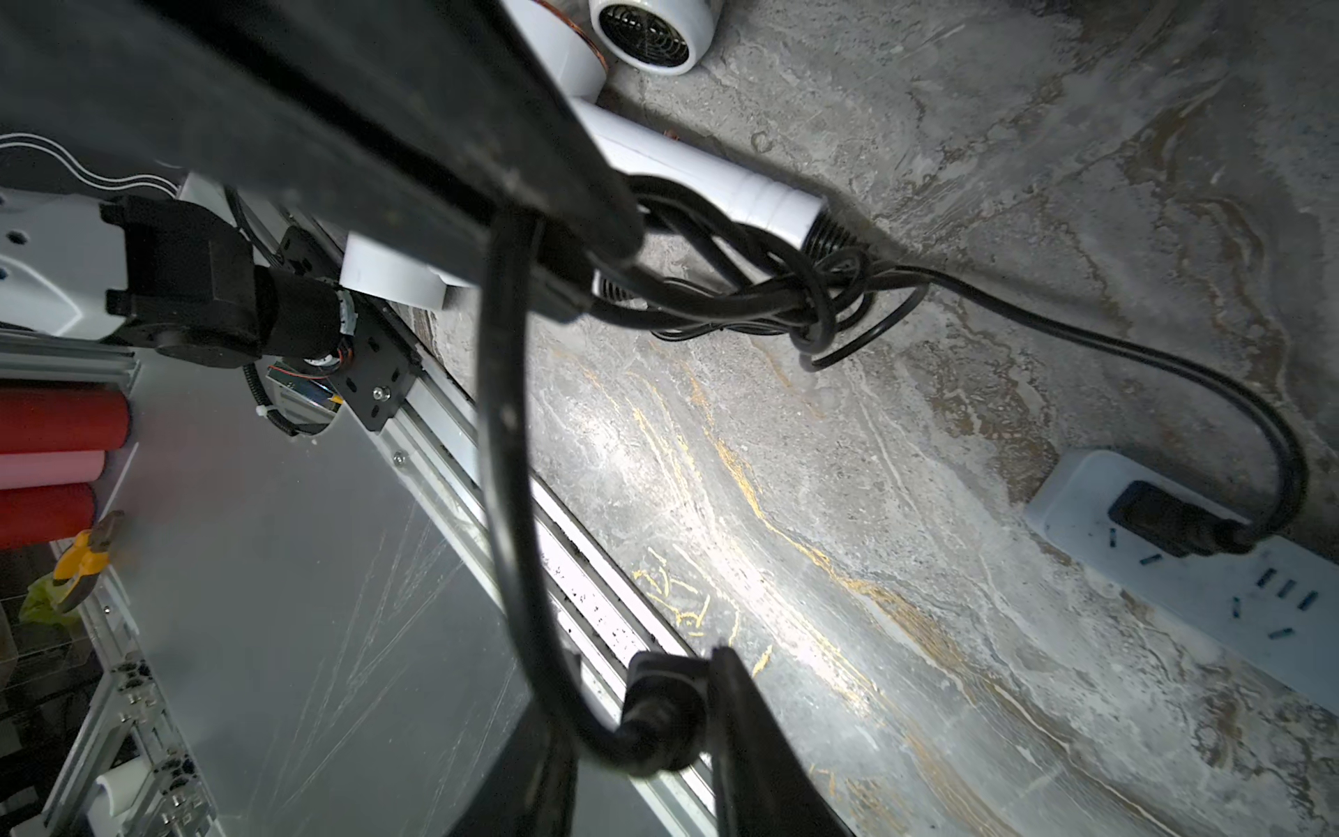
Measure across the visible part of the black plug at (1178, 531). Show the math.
Physical size ≈ 2.0 cm
Edges: (1169, 553), (1191, 504)
Size in pixels = √((1191 - 1169)² + (553 - 504)²) = 54 px
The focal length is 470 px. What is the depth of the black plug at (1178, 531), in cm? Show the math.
Distance from the camera = focal length · physical size / size in pixels = 470 · 2.0 / 54 = 17.4 cm
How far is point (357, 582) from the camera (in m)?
0.389
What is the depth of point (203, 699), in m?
0.465
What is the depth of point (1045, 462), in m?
0.227
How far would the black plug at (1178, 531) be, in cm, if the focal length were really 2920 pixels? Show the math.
Distance from the camera = focal length · physical size / size in pixels = 2920 · 2.0 / 54 = 108.1 cm
